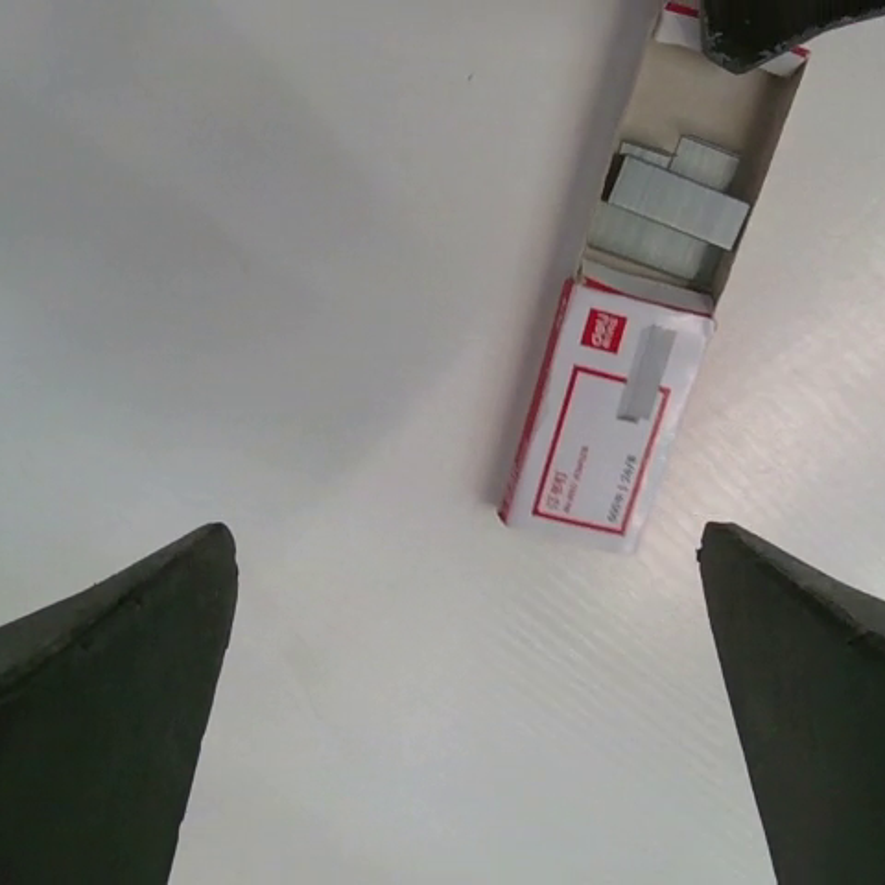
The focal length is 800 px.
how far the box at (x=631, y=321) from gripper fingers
Around 8.7 cm
